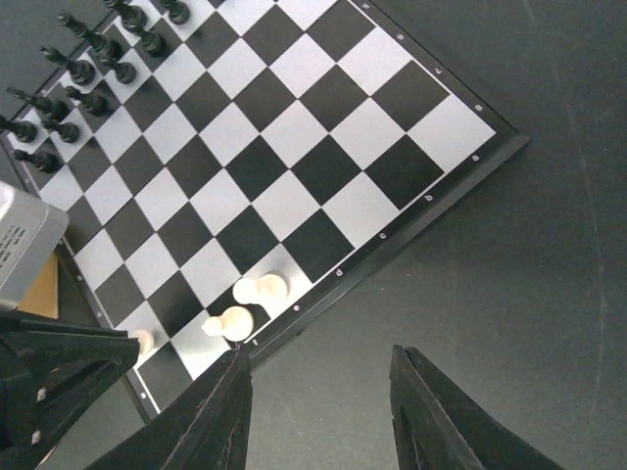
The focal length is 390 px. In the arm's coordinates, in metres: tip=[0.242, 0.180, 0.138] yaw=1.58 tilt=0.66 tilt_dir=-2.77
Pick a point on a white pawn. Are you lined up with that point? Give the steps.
White pawn: at (233, 325)
Spot straight below the gripper: (379, 329)
Error right in the picture: about -0.079 m
Error up in the picture: about 0.002 m
Picture right, in the arm's axes = (cos(yaw), sin(yaw)) = (cos(1.58), sin(1.58)) = (-0.009, 1.000)
Picture up, in the arm's axes = (-sin(yaw), cos(yaw)) = (-1.000, -0.009)
Move = error right * picture right + error up * picture up = -0.079 * (-0.009, 1.000) + 0.002 * (-1.000, -0.009) = (-0.001, -0.079) m
Goal = tip + move = (0.242, 0.180) + (-0.001, -0.079) = (0.241, 0.101) m
Length of the move = sqrt((-0.001)^2 + (-0.079)^2) = 0.079 m
Lined up (within 0.02 m)? 0.079 >= 0.02, so no
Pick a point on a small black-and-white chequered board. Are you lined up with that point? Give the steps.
Small black-and-white chequered board: at (295, 132)
Spot straight below the gripper: (379, 329)
Error right in the picture: about -0.046 m
Error up in the picture: about 0.116 m
Picture right, in the arm's axes = (cos(yaw), sin(yaw)) = (cos(1.58), sin(1.58)) = (-0.009, 1.000)
Picture up, in the arm's axes = (-sin(yaw), cos(yaw)) = (-1.000, -0.009)
Move = error right * picture right + error up * picture up = -0.046 * (-0.009, 1.000) + 0.116 * (-1.000, -0.009) = (-0.116, -0.047) m
Goal = tip + move = (0.242, 0.180) + (-0.116, -0.047) = (0.126, 0.133) m
Length of the move = sqrt((-0.116)^2 + (-0.047)^2) = 0.125 m
Lined up (within 0.02 m)? 0.125 >= 0.02, so no
